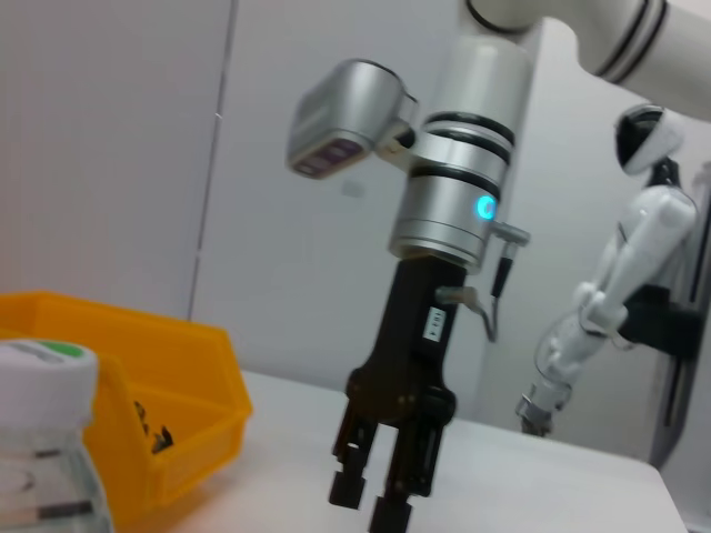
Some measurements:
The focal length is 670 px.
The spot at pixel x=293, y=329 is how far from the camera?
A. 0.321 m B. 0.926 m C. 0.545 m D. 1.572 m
B.
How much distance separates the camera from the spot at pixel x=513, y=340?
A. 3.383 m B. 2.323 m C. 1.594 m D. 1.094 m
B.
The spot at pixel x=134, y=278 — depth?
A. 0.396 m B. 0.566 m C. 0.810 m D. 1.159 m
C.
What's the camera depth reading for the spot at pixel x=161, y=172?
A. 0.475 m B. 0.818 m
B.
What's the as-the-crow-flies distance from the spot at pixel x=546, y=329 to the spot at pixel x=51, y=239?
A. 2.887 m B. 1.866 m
B.
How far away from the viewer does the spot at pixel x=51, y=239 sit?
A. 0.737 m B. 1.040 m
A.
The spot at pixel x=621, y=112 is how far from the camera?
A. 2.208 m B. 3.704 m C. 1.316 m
A.
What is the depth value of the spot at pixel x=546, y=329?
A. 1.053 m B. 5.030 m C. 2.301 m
C.
